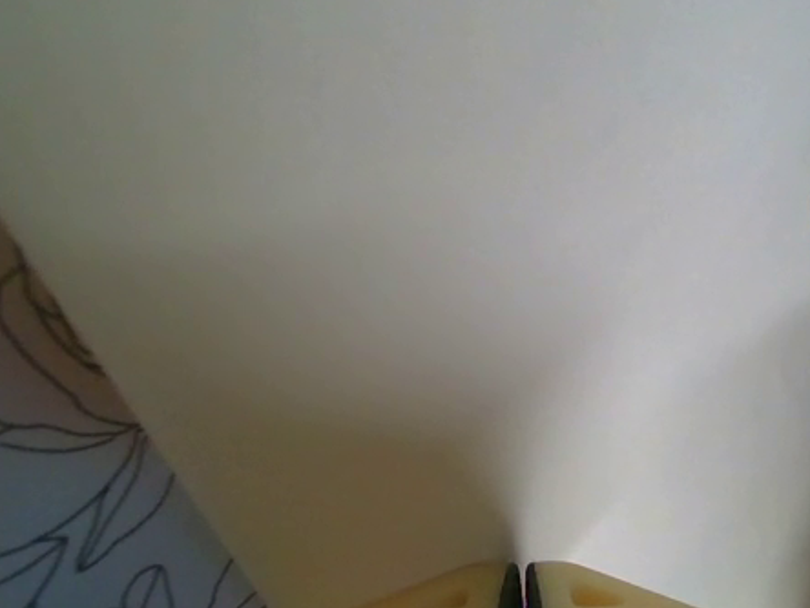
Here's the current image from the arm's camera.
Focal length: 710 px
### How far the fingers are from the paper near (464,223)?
4.9 cm

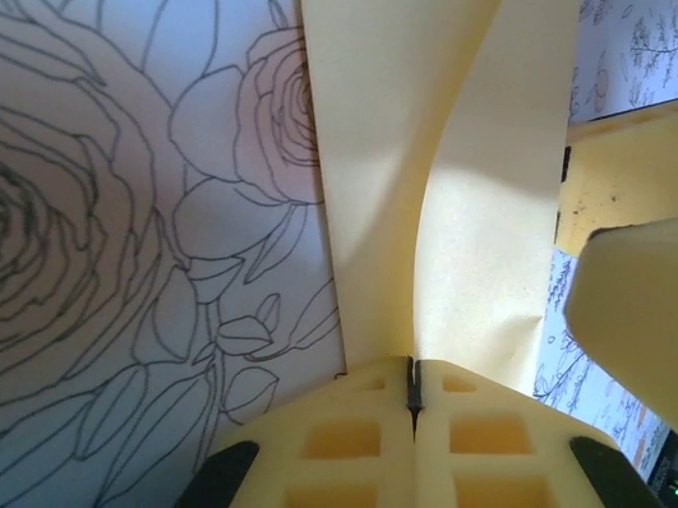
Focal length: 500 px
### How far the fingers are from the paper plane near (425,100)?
5.3 cm

